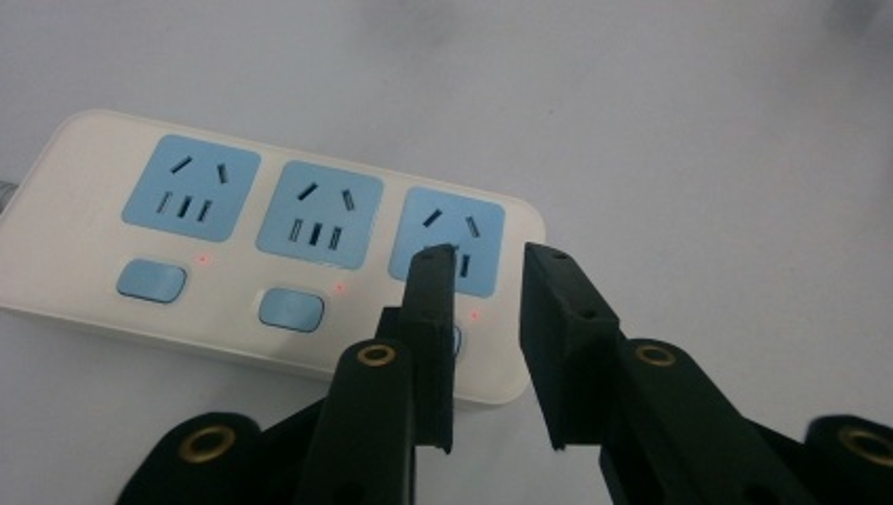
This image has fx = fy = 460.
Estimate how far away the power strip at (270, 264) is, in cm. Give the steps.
Physical size ≈ 7.0 cm
Endpoints: (251, 361), (294, 153)
Apparent size = √((294 − 251)² + (361 − 153)²) = 212 px
Depth = focal length × physical size / apparent size = 460 × 7.0 / 212 = 15.2 cm
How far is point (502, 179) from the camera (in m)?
0.197
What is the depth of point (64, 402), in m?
0.145
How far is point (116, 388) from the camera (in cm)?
14.8
